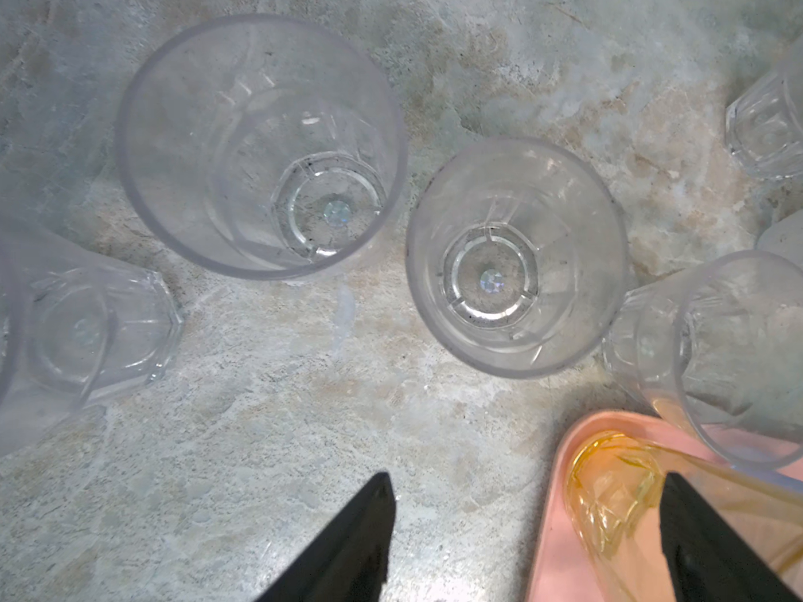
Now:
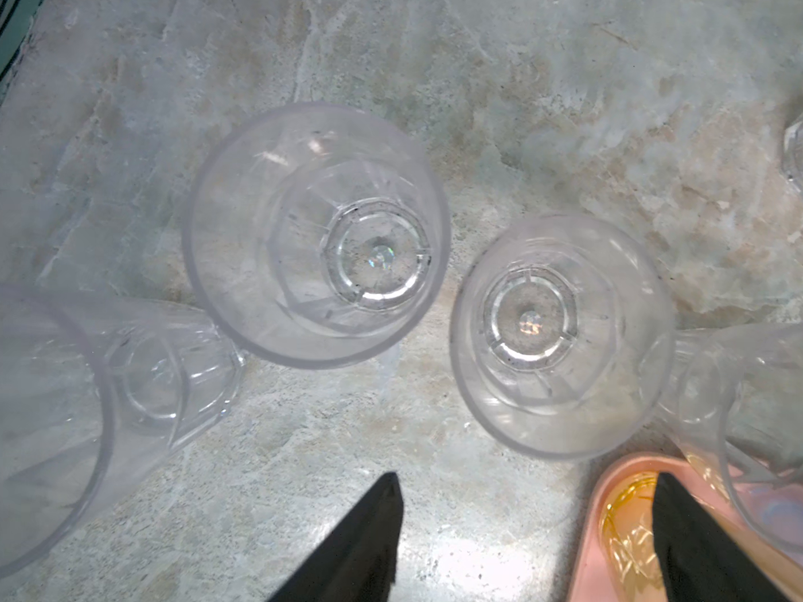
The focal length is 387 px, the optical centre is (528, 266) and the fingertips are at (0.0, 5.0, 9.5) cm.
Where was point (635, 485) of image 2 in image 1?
[598, 441]
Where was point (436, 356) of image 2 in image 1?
[394, 316]
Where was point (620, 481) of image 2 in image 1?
[584, 440]
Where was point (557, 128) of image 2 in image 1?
[516, 96]
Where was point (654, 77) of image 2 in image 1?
[606, 55]
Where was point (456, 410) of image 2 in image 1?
[415, 371]
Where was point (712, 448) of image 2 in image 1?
[674, 395]
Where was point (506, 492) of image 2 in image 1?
[468, 456]
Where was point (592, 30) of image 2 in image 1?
[547, 8]
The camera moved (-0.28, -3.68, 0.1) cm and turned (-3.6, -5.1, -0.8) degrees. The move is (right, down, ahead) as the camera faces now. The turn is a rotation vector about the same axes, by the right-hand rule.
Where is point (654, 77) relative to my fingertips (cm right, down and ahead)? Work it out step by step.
Same point in image 1: (606, 55)
Lens distortion: small
Without the rotation = (606, 55) rotated by (3.6, 5.1, 0.8) degrees = (650, 18)
Shift in y = 18 - 77 = -59 px
Pixels from centre = 18 - 266 = -248 px
Depth = (focal length * move down - pixels from centre * move ahead) / shift = (387 * (-3.68) - (-248) * 0.1) / (-59) = (-1424.16 - (-24.8)) / (-59) = -1399.36 / (-59) = 23.7 cm
Right of the camera: about 7.7 cm
Down from the camera: about -10.9 cm
From the fingertips = (right, down, depth) - fingertips = (7.7, -10.9, 23.7) - (0.0, 5.0, 9.5) = (7.7, -15.9, 14.2) cm
If I closed now, would that point be between the fingertips? no
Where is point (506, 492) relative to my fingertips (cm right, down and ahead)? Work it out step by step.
Same point in image 1: (468, 456)
Lens distortion: small
Without the rotation = (468, 456) rotated by (3.6, 5.1, 0.8) degrees = (502, 424)
Shift in y = 424 - 492 = -68 px
Pixels from centre = 424 - 266 = 158 px
Depth = (focal length * move down - pixels from centre * move ahead) / shift = (387 * (-3.68) - 158 * 0.1) / (-68) = (-1424.16 - 15.8) / (-68) = -1439.96 / (-68) = 21.2 cm
Right of the camera: about -1.2 cm
Down from the camera: about 11.6 cm
From the fingertips = (right, down, depth) - fingertips = (-1.2, 11.6, 21.2) - (0.0, 5.0, 9.5) = (-1.2, 6.6, 11.7) cm
If I closed now, would that point be between the fingertips? no
